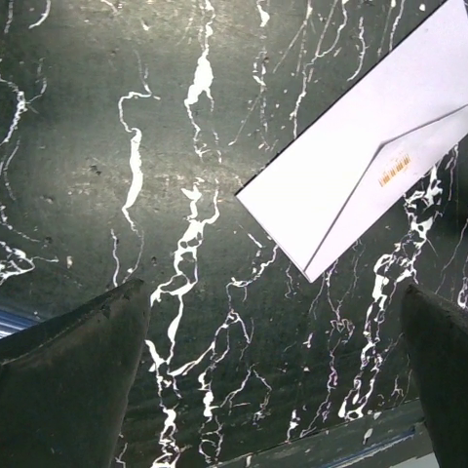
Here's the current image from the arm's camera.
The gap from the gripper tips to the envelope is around 0.217 m.
